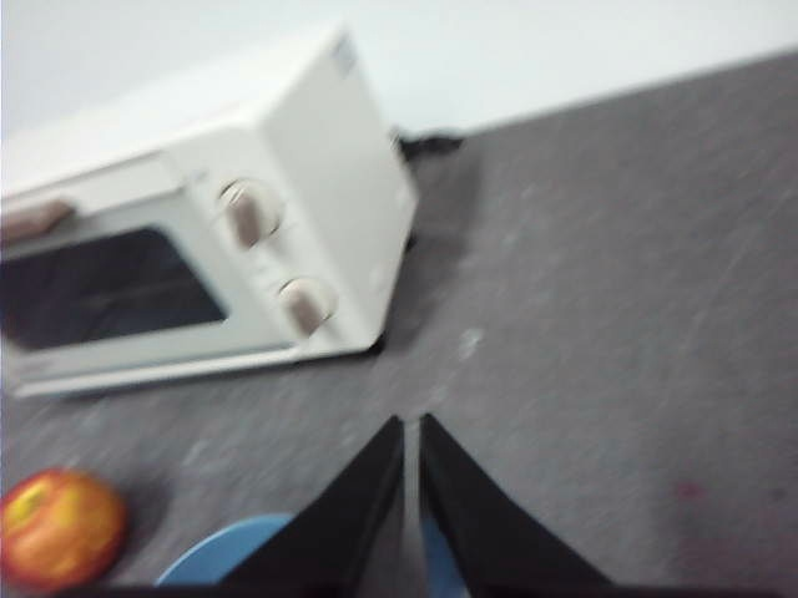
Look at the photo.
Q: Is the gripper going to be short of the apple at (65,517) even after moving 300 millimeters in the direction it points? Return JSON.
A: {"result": false}
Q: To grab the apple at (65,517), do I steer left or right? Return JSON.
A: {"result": "left"}
